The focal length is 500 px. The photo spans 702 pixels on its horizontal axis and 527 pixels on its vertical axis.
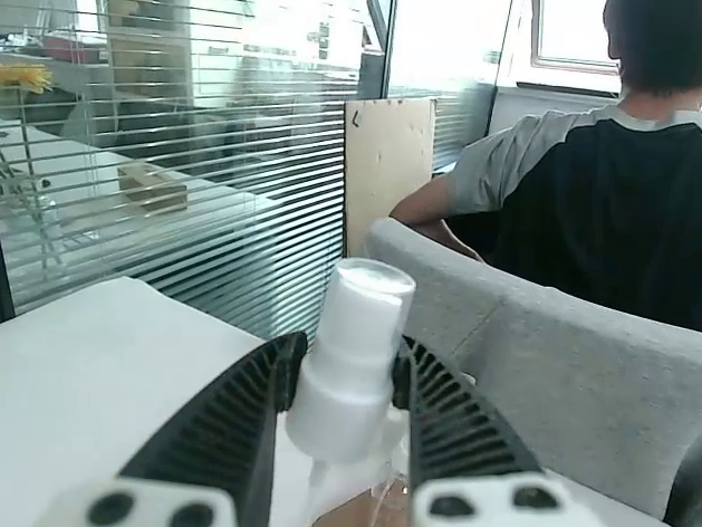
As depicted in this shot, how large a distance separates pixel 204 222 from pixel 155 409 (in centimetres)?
51.7

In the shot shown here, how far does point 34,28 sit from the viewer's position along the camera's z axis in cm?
66.3

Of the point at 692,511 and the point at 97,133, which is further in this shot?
the point at 97,133

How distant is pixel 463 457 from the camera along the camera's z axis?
8.6 centimetres

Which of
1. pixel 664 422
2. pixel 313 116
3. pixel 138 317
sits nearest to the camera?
pixel 664 422

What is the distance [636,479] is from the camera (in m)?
0.475

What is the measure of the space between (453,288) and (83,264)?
59.4cm

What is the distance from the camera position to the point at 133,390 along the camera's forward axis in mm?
543

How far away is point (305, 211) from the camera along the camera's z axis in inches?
47.89

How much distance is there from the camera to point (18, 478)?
43.2cm

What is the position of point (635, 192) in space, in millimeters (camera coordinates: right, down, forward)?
(383, -95, 674)

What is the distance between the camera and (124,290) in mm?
723

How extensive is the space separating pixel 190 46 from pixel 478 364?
70.7 centimetres

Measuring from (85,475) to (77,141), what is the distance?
1.654ft

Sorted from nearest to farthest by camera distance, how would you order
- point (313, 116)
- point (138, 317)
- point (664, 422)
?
point (664, 422) < point (138, 317) < point (313, 116)

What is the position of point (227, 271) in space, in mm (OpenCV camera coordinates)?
(-259, 18, 1057)

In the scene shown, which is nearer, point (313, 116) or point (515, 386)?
point (515, 386)

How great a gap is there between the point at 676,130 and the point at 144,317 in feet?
2.441

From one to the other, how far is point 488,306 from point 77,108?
25.11 inches

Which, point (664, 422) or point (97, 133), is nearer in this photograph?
point (664, 422)

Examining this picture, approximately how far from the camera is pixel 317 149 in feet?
3.932

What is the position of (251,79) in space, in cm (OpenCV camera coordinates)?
(-19.3, -35.7, 98.7)

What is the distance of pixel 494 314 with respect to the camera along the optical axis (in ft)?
1.630
